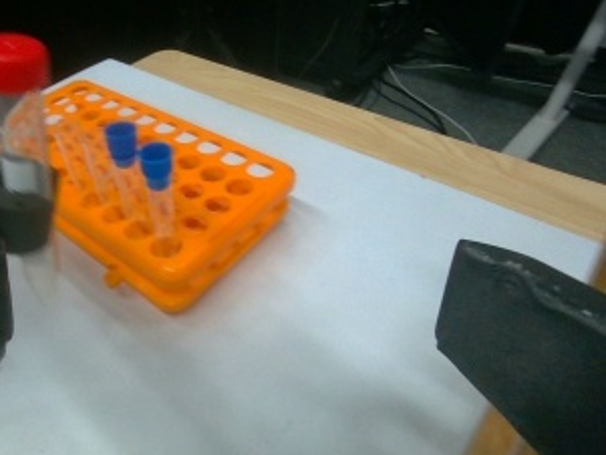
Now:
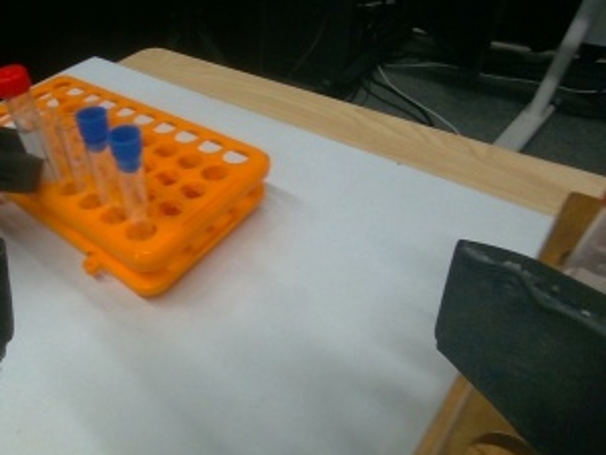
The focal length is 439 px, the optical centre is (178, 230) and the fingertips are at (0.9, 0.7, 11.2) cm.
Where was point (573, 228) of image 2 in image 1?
out of view
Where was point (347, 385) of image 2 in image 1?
[375, 409]
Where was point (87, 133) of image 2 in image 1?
[116, 150]
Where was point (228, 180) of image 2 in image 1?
[254, 194]
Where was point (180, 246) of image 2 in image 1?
[205, 263]
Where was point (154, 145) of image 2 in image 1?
[176, 156]
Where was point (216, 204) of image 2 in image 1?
[242, 220]
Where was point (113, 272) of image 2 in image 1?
[136, 287]
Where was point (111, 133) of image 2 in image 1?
[142, 151]
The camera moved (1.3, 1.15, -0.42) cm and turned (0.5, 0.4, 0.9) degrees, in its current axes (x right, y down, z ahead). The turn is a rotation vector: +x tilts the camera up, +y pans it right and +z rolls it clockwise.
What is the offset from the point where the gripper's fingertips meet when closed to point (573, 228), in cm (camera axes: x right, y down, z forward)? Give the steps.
Same point in image 1: out of view, so can't triangulate
Estimated depth ≈ 17.2 cm
Right of the camera ≈ 15.7 cm
Down from the camera ≈ -0.1 cm
Offset = (right, down, depth) - fingertips = (15.7, -0.1, 17.2) - (0.9, 0.7, 11.2) = (14.8, -0.8, 6.0) cm
Between the fingers? no
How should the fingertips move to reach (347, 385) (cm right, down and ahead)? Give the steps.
Same point in image 1: (375, 409)
Lens distortion: small
Without the rotation = (375, 409) rotated by (-0.5, -0.4, -0.9) degrees = (375, 410)
Shift in x = 375 - 347 = 28 px
Pixels from centre = 375 - 178 = 197 px
Depth = (focal length · move right - pixels from centre · move ahead) / shift = (439 · 1.3 - 197 · (-0.42)) / 28 = (570.7 - (-82.74)) / 28 = 653.44 / 28 = 23.3 cm
Right of the camera = (x - centre x) · depth / focal length = (347 - 178) · 23.3 / 439 = 9.0 cm
Down from the camera = (y - centre y) · depth / focal length = (385 - 230) · 23.3 / 439 = 8.2 cm
Offset = (right, down, depth) - fingertips = (9.0, 8.2, 23.3) - (0.9, 0.7, 11.2) = (8.1, 7.5, 12.1) cm
Between the fingers? no
